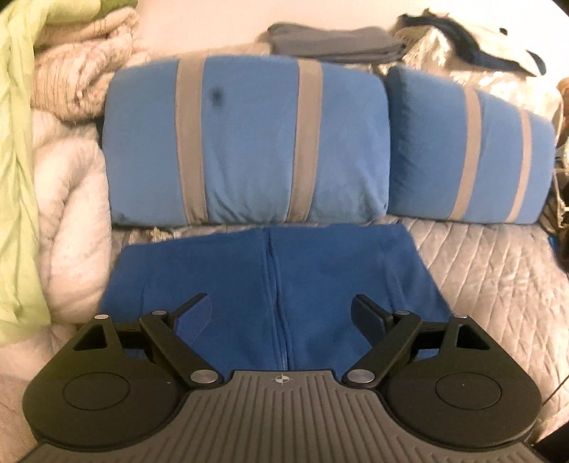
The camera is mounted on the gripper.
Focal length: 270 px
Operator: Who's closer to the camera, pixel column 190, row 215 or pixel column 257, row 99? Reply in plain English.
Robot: Pixel column 257, row 99 is closest.
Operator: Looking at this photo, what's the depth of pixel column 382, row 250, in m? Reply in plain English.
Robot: 0.396m or so.
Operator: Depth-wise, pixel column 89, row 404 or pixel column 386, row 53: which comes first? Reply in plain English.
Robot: It looks like pixel column 89, row 404 is nearer.
